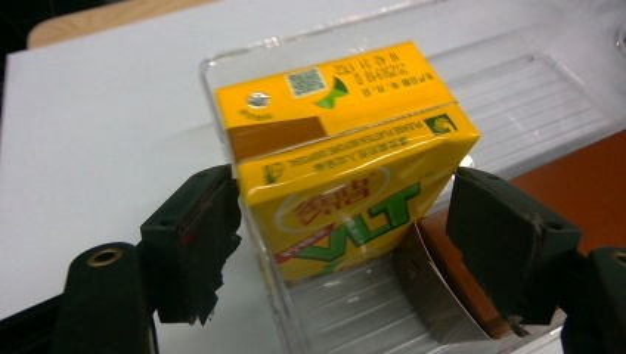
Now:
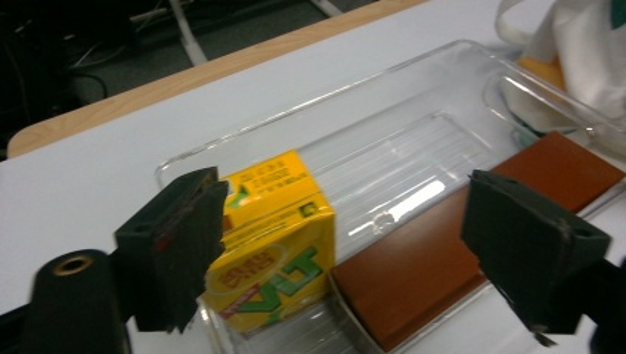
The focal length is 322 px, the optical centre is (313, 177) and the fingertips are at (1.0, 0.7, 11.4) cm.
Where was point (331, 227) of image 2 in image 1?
[461, 157]
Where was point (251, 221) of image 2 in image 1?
[354, 131]
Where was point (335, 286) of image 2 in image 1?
[423, 241]
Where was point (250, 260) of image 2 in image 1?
[344, 187]
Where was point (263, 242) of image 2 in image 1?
[371, 162]
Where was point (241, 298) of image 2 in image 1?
[307, 240]
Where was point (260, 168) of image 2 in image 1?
[363, 60]
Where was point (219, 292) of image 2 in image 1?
[287, 228]
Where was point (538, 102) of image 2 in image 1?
out of view
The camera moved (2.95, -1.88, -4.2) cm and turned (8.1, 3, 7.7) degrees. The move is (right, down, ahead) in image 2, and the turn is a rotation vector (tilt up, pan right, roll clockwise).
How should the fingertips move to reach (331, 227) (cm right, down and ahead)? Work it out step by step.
Match in image 1: (461, 157)
Lens distortion: small
Without the rotation = (461, 157) rotated by (-8.1, -3, -7.7) degrees = (440, 184)
Disparity in x = 440 - 331 = 109 px
Pixels from centre = 440 - 313 = 127 px
Depth = (focal length * move right - pixels from centre * move ahead) / disparity = (322 * 2.95 - 127 * (-4.2)) / 109 = (949.9 - (-533.4)) / 109 = 1483.3 / 109 = 13.6 cm
Right of the camera = (x - centre x) * depth / focal length = (331 - 313) * 13.6 / 322 = 0.8 cm
Down from the camera = (y - centre y) * depth / focal length = (227 - 177) * 13.6 / 322 = 2.1 cm
Offset = (right, down, depth) - fingertips = (0.8, 2.1, 13.6) - (1.0, 0.7, 11.4) = (-0.2, 1.4, 2.2) cm
Between the fingers? no
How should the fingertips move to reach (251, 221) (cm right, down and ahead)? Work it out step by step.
Match in image 1: (354, 131)
Lens distortion: small
Without the rotation = (354, 131) rotated by (-8.1, -3, -7.7) degrees = (333, 173)
Disparity in x = 333 - 251 = 82 px
Pixels from centre = 333 - 313 = 20 px
Depth = (focal length * move right - pixels from centre * move ahead) / disparity = (322 * 2.95 - 20 * (-4.2)) / 82 = (949.9 - (-84)) / 82 = 1033.9 / 82 = 12.6 cm
Right of the camera = (x - centre x) * depth / focal length = (251 - 313) * 12.6 / 322 = -2.4 cm
Down from the camera = (y - centre y) * depth / focal length = (221 - 177) * 12.6 / 322 = 1.7 cm
Offset = (right, down, depth) - fingertips = (-2.4, 1.7, 12.6) - (1.0, 0.7, 11.4) = (-3.4, 1.0, 1.2) cm
Between the fingers? maybe
